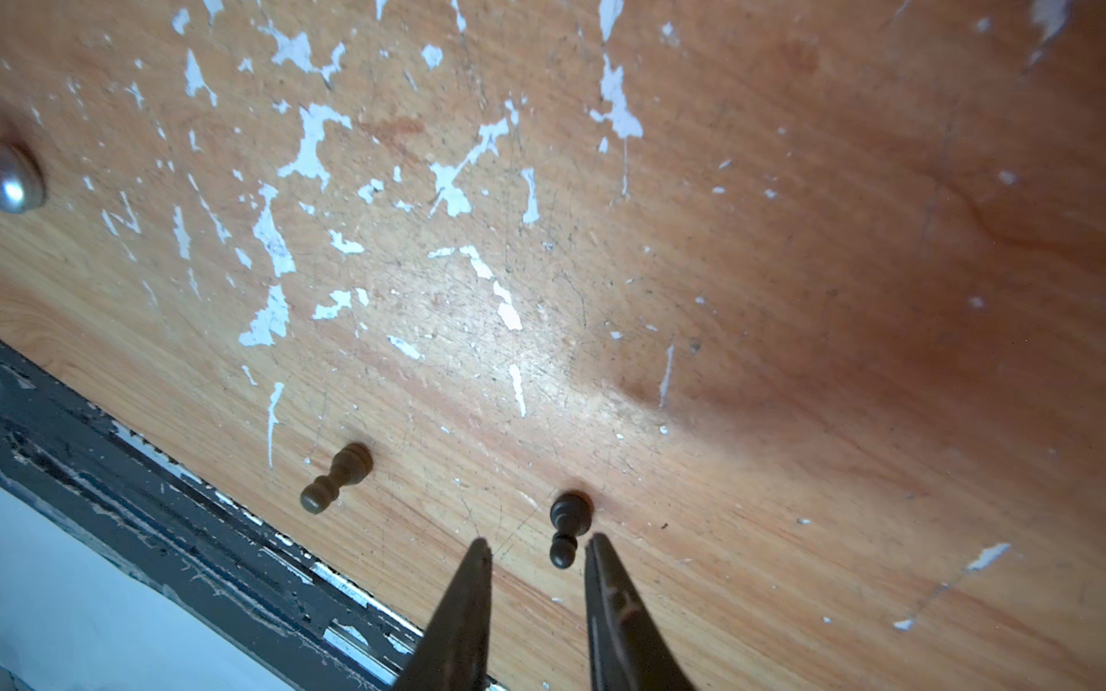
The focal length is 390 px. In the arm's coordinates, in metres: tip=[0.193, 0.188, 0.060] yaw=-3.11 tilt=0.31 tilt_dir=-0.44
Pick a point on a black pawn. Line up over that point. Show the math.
Black pawn: at (565, 526)
Going straight down, the gripper lands at: (581, 441)
Gap right in the picture ≈ -0.003 m
Gap up in the picture ≈ -0.026 m
Picture right, in the arm's axes = (cos(yaw), sin(yaw)) = (cos(-3.11), sin(-3.11)) = (-1.000, -0.032)
Picture up, in the arm's axes = (-sin(yaw), cos(yaw)) = (0.032, -1.000)
Move = gap right * picture right + gap up * picture up = -0.003 * (-1.000, -0.032) + (-0.026) * (0.032, -1.000) = (0.002, 0.026) m
Target = tip + move = (0.193, 0.188) + (0.002, 0.026) = (0.195, 0.214) m
Length of the move = sqrt(0.002^2 + 0.026^2) = 0.026 m
Lined up before moving (within 0.02 m)? 0.026 >= 0.02, so no
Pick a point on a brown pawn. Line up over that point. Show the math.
Brown pawn: at (334, 478)
Going straight down, the gripper lands at: (581, 441)
Gap right in the picture ≈ -0.099 m
Gap up in the picture ≈ -0.025 m
Picture right, in the arm's axes = (cos(yaw), sin(yaw)) = (cos(-3.11), sin(-3.11)) = (-1.000, -0.032)
Picture up, in the arm's axes = (-sin(yaw), cos(yaw)) = (0.032, -1.000)
Move = gap right * picture right + gap up * picture up = -0.099 * (-1.000, -0.032) + (-0.025) * (0.032, -1.000) = (0.098, 0.028) m
Target = tip + move = (0.193, 0.188) + (0.098, 0.028) = (0.291, 0.216) m
Length of the move = sqrt(0.098^2 + 0.028^2) = 0.102 m
Lined up before moving (within 0.02 m)? 0.102 >= 0.02, so no
